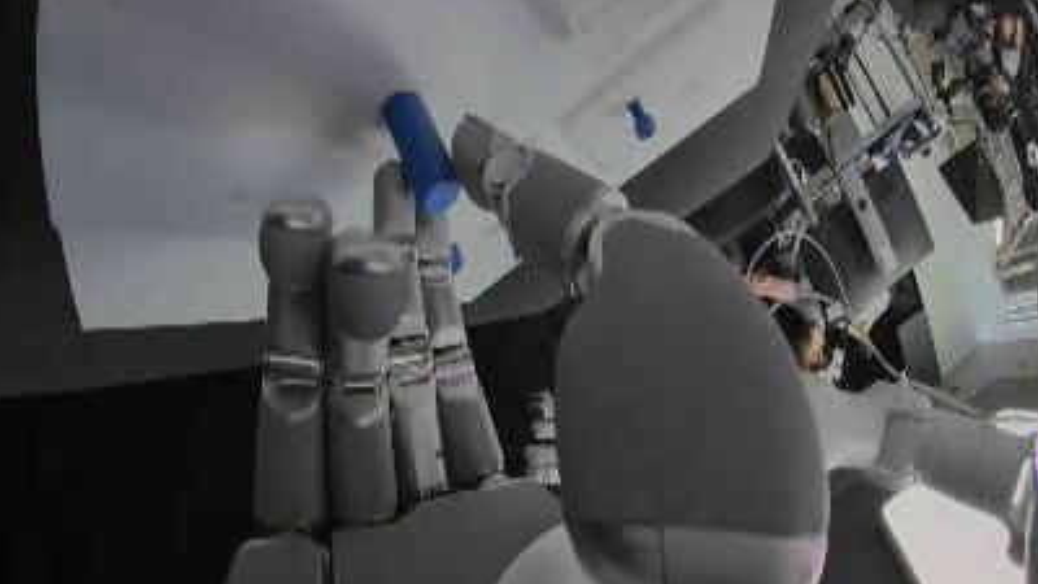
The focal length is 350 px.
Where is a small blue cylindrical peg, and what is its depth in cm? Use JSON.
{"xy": [416, 151], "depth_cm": 11.5}
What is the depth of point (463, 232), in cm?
26.9
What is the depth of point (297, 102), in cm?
10.4
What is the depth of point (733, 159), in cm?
46.7
